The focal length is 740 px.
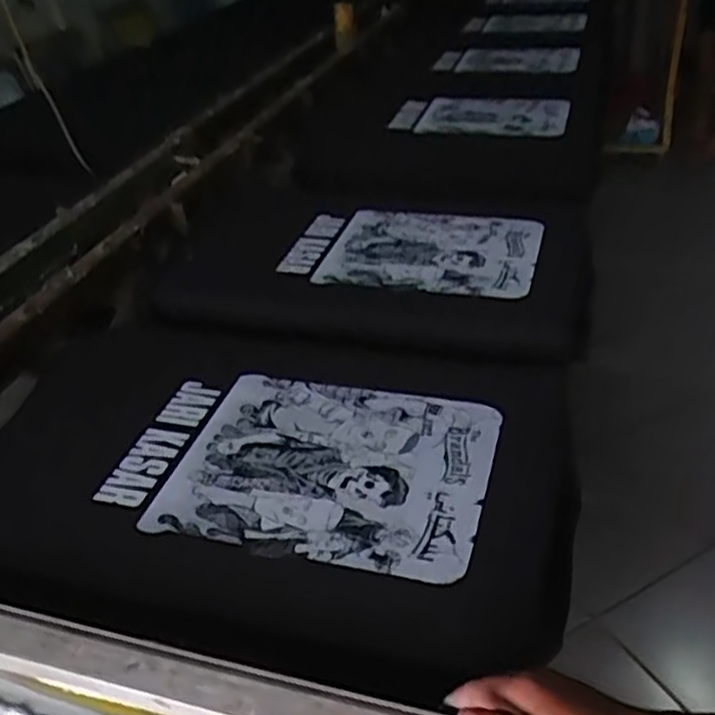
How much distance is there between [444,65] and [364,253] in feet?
3.03

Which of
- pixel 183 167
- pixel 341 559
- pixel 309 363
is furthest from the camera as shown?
pixel 183 167

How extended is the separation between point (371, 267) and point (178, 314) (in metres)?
0.30

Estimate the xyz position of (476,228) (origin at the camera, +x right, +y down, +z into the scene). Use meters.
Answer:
(0.187, -0.203, 1.170)

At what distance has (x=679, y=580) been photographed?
1779 mm

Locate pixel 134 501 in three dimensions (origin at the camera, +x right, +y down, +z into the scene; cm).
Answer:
(-22.1, 14.3, 73.7)

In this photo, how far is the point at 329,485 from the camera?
73.9 centimetres

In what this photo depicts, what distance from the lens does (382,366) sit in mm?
1053

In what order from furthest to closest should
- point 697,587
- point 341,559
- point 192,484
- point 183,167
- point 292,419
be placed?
point 697,587 → point 183,167 → point 292,419 → point 192,484 → point 341,559

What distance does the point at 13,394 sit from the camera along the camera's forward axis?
922 millimetres

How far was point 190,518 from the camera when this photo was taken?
708mm

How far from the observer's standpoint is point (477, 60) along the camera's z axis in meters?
1.74

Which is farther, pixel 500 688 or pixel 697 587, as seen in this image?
pixel 697 587

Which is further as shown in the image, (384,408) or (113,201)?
(113,201)

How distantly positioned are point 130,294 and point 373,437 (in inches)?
20.33

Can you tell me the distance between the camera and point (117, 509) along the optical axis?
2.403ft

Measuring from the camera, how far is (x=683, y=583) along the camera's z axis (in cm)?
177.6

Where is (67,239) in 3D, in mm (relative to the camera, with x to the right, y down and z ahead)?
(-468, -190, 1200)

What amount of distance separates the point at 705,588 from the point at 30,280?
162.3 cm

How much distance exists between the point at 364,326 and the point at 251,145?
62.5 centimetres

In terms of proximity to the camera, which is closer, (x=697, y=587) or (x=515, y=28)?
(x=697, y=587)

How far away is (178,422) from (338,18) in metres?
1.56

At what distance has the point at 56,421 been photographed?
0.96 meters
